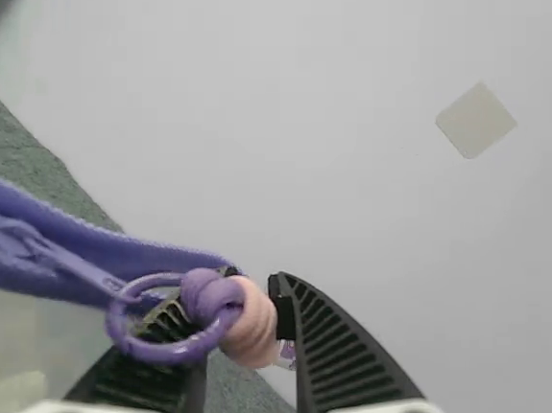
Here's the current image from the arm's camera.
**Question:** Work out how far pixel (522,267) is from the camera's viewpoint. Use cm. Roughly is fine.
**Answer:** 42 centimetres.

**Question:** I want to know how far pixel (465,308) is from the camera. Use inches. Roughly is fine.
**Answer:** 17 inches.

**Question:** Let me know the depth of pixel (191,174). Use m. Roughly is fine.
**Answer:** 0.47 metres.

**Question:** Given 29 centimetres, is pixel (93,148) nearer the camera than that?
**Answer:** No.

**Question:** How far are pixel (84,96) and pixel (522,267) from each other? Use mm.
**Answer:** 478 millimetres.

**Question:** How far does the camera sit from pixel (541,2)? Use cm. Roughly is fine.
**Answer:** 37 centimetres.

